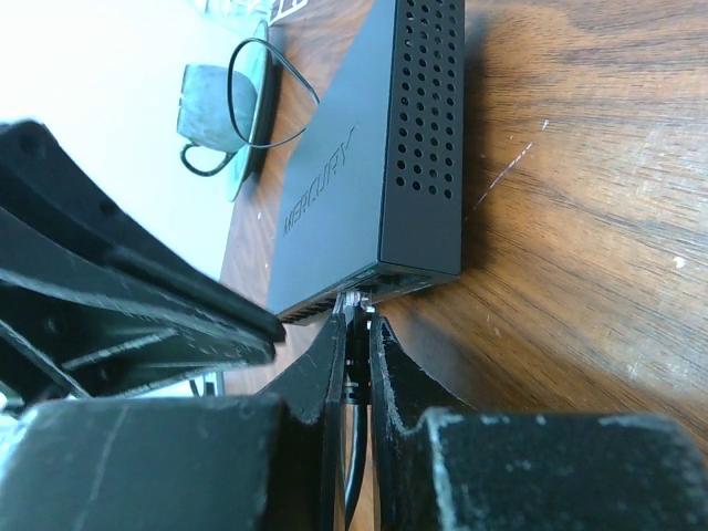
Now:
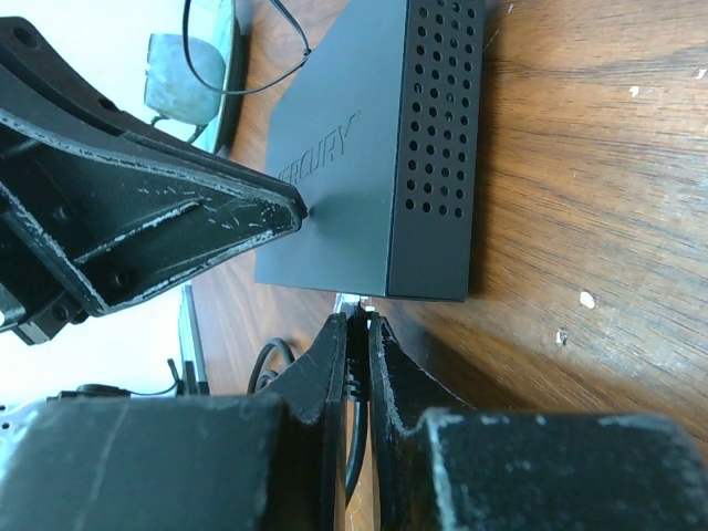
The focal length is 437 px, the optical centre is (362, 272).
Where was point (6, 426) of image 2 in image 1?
hidden
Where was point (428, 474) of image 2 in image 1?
on the gripper
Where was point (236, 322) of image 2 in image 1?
hidden
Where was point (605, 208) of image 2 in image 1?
[642, 378]
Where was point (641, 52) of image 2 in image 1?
[688, 214]
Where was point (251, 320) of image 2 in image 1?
hidden
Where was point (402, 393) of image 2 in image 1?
on the gripper
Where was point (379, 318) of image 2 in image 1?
on the gripper
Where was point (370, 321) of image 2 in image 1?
on the gripper
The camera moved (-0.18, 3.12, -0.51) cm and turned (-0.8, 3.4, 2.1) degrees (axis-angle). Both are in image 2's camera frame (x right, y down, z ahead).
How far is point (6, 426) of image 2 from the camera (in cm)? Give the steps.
Match in image 1: hidden, so can't triangulate
Depth by eye ≈ 41.8 cm
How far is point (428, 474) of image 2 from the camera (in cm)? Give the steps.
Match in image 1: it moves with the camera, so can't triangulate
Depth by eye ≈ 3.5 cm
